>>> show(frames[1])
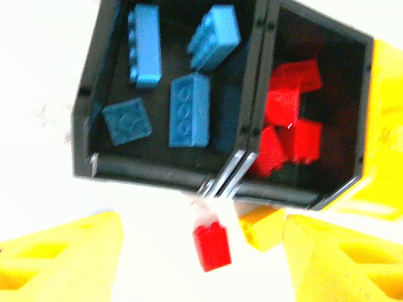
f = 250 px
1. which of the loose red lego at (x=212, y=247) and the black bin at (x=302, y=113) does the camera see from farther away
black bin
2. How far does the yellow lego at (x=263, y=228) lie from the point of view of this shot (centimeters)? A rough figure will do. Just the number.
24
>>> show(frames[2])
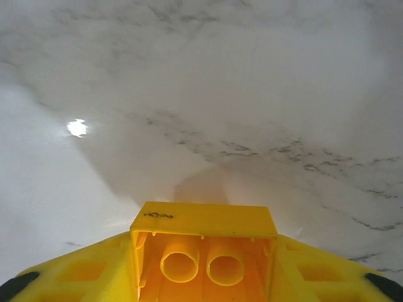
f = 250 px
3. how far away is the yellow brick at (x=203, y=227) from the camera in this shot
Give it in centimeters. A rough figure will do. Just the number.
8
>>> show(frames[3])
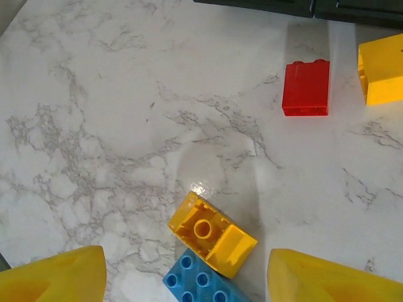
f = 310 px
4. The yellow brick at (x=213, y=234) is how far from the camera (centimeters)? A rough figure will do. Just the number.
22
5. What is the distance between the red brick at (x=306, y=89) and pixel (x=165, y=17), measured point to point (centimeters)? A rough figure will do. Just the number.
19
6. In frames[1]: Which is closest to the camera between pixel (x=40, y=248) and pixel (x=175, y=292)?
pixel (x=40, y=248)
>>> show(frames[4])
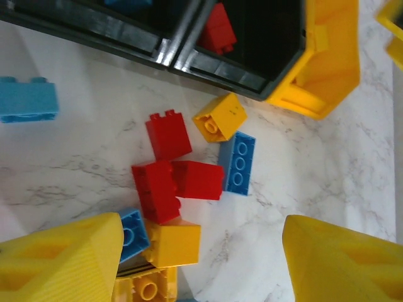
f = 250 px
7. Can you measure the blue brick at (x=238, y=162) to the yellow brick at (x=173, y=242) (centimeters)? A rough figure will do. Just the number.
11
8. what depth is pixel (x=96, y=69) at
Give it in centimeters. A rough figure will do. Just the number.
20
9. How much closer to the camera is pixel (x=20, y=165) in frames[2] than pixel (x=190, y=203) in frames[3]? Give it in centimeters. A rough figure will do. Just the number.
12
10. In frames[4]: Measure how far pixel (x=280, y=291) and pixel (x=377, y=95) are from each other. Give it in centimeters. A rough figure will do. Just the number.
48
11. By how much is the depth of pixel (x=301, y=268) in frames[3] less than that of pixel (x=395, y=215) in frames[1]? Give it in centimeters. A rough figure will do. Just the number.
21
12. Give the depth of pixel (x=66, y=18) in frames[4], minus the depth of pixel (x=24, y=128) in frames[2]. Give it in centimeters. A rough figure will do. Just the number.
5
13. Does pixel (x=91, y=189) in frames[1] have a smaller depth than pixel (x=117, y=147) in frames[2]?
no
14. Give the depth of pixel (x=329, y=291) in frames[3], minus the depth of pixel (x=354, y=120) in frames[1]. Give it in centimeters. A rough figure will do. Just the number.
-16
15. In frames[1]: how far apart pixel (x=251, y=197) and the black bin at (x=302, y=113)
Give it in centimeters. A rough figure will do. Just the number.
13
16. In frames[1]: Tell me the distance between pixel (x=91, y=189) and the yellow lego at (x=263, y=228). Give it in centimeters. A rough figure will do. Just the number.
17
